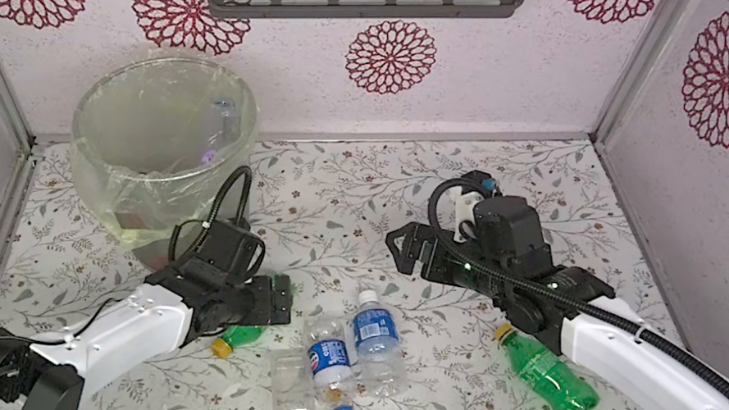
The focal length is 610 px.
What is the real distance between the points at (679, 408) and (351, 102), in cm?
84.7
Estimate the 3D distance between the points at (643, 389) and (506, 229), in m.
0.192
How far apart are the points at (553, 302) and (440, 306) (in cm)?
41.9
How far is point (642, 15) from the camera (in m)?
1.073
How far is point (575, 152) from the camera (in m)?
1.212
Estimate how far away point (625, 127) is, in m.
1.221
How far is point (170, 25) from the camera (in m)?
1.084
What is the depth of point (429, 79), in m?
1.188
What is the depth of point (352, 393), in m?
0.897
